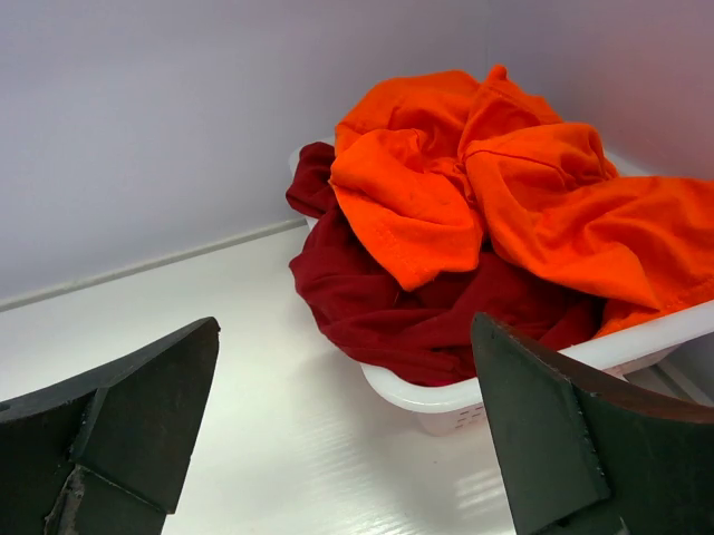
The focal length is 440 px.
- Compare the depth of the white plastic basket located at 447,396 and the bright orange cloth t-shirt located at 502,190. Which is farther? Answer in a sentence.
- Measured from the camera, the farther of the white plastic basket located at 447,396 and the bright orange cloth t-shirt located at 502,190 is the bright orange cloth t-shirt.
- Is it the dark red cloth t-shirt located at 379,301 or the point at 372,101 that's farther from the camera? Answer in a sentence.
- Of the dark red cloth t-shirt located at 379,301 and the point at 372,101, the more distant from the viewpoint is the point at 372,101.
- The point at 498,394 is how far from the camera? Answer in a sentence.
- The image puts the point at 498,394 at a depth of 125 millimeters.
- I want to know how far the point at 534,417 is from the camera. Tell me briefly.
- The scene depth at the point at 534,417 is 98 millimeters.
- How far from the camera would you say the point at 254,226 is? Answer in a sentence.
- In this image, the depth of the point at 254,226 is roughly 575 millimeters.
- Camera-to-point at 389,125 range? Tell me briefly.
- The scene depth at the point at 389,125 is 365 millimeters.
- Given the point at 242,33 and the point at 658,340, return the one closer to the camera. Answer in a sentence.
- Of the point at 242,33 and the point at 658,340, the lower depth value goes to the point at 658,340.
